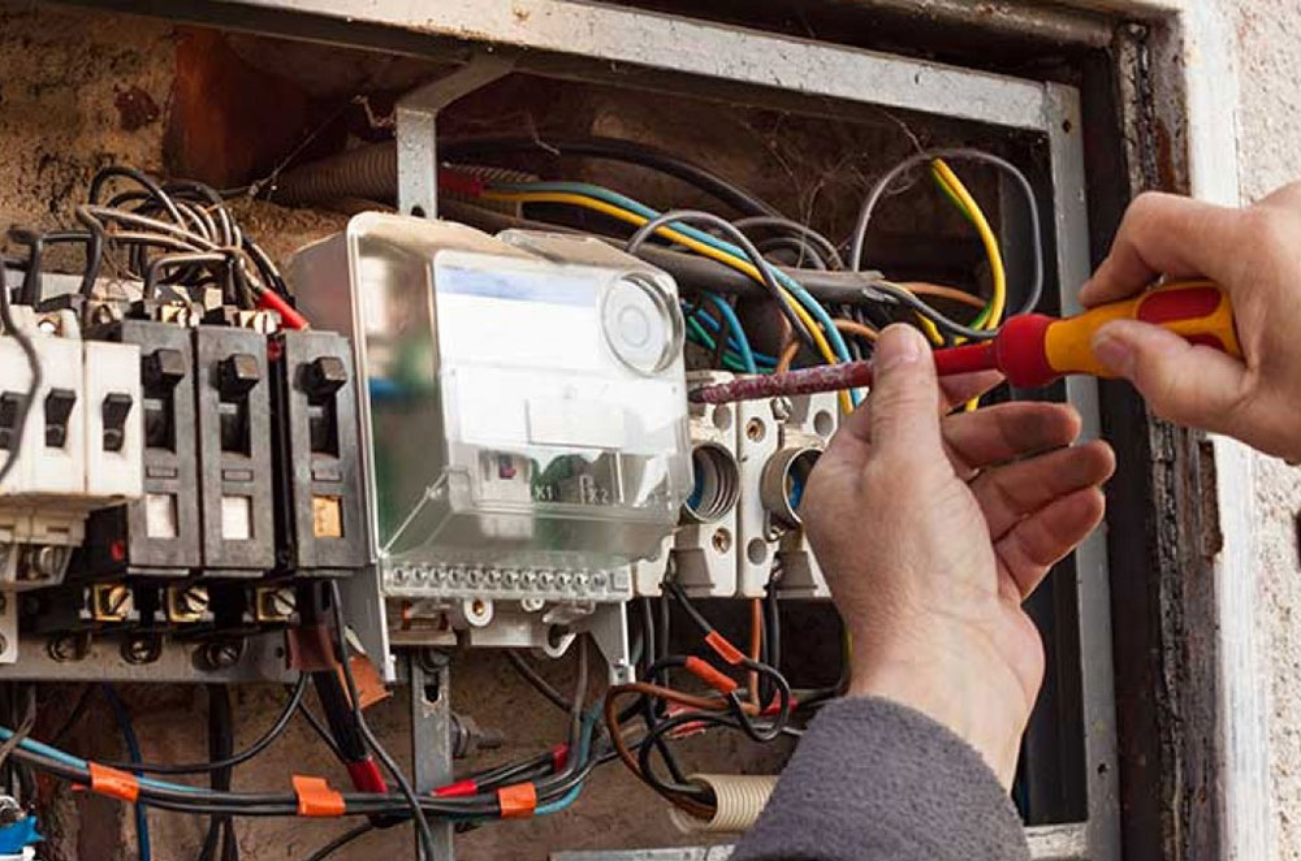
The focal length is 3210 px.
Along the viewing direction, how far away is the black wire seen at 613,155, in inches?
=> Close to 66.2 in.
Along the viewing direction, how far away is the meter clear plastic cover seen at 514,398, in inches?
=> Close to 56.6 in.
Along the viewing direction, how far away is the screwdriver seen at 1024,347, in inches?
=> Close to 52.1 in.
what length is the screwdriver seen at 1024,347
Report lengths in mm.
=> My estimate is 223 mm.
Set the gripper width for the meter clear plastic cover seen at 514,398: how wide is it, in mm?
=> About 171 mm, judging by the image.
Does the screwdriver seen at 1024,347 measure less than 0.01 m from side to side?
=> no
